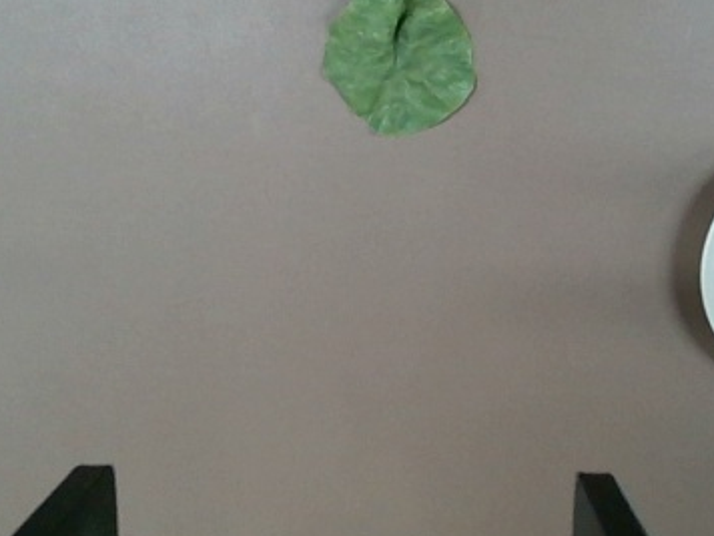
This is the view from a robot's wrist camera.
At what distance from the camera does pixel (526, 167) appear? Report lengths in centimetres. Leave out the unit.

57.7

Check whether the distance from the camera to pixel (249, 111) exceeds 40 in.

No

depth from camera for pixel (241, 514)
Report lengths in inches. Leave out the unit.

26.4

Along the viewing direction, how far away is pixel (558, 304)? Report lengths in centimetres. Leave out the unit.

60.2

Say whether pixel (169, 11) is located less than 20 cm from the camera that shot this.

No

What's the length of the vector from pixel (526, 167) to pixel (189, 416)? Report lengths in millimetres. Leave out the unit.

338

